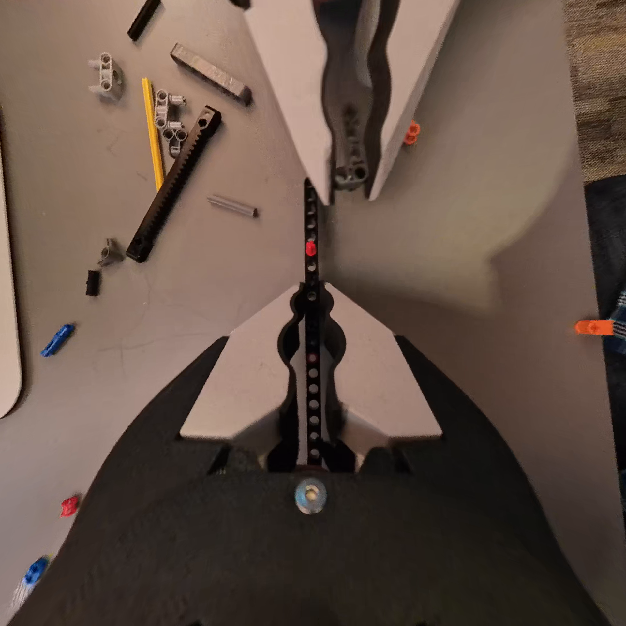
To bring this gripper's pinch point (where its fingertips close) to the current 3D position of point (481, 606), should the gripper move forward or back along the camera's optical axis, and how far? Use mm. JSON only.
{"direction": "back", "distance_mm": 114}

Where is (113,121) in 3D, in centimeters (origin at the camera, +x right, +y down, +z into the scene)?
(-12.7, -12.1, 16.7)

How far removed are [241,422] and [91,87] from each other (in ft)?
0.734

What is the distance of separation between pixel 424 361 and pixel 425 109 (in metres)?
0.158

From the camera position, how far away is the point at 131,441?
0.062m

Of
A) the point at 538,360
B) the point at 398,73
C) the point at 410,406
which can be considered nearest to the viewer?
the point at 410,406

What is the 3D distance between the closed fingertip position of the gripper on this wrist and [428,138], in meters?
0.112

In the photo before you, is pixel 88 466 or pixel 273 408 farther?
pixel 88 466

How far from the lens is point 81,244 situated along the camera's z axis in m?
0.167

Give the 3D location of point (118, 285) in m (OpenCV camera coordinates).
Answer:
(-0.123, -0.017, 0.166)

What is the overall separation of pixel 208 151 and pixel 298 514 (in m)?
0.190

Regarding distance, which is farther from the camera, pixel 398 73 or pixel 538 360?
pixel 538 360

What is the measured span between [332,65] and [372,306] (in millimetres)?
148

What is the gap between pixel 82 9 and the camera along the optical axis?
16.8cm

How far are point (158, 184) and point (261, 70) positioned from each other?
3.73 inches

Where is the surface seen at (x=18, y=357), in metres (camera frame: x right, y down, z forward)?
(-0.185, 0.028, 0.165)

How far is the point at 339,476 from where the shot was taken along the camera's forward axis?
5.2 centimetres

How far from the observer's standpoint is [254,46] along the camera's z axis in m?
0.162

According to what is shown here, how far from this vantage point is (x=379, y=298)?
15.7 cm

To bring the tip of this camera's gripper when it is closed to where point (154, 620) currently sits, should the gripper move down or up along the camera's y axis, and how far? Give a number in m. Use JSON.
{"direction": "down", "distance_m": 0.058}

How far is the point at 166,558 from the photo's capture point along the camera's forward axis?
42mm

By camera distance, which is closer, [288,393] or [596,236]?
[288,393]

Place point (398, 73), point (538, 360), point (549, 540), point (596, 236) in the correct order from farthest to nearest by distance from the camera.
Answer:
1. point (596, 236)
2. point (538, 360)
3. point (398, 73)
4. point (549, 540)

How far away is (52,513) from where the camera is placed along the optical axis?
6.57 inches

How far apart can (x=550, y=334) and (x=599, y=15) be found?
1.376 meters

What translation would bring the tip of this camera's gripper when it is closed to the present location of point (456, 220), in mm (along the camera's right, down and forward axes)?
(85, -39, 3)

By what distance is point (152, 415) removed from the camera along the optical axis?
2.66 inches
